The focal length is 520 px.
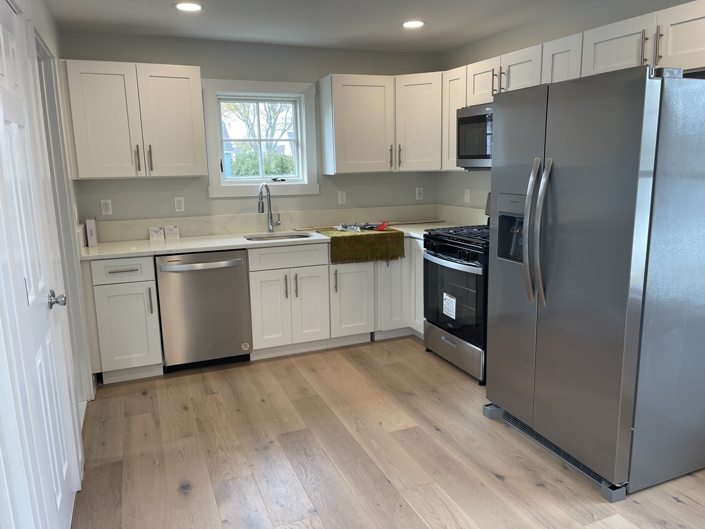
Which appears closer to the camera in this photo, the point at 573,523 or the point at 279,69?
the point at 573,523

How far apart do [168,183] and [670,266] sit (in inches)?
129

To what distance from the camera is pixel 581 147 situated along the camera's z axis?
6.95 feet

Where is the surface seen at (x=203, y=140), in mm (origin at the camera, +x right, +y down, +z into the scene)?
(-1061, -889, 3684)

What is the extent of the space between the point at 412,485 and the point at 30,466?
58.6 inches

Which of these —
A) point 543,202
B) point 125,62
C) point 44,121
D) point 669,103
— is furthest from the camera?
point 125,62

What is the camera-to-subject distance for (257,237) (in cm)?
404

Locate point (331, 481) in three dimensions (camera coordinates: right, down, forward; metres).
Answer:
(-0.09, 0.97, 2.31)

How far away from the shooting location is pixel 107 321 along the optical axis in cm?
329

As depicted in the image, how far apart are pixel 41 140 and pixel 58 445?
120 cm

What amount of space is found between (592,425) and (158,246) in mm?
2789

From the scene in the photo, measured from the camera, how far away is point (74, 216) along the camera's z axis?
3.05m

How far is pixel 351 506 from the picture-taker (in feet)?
6.99

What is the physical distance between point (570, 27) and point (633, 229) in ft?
6.37

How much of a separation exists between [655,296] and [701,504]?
34.4 inches

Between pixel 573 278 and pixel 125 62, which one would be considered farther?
pixel 125 62

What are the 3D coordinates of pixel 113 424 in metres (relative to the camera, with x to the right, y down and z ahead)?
(-1.33, 0.89, 2.87)

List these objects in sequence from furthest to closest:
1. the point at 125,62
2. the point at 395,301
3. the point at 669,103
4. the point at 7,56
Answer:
the point at 395,301 → the point at 125,62 → the point at 669,103 → the point at 7,56

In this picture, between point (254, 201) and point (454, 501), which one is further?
point (254, 201)

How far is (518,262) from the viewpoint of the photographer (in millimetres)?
2518

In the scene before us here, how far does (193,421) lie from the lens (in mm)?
2881

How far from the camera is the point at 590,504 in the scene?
2113 mm

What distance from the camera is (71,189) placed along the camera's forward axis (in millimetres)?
3037
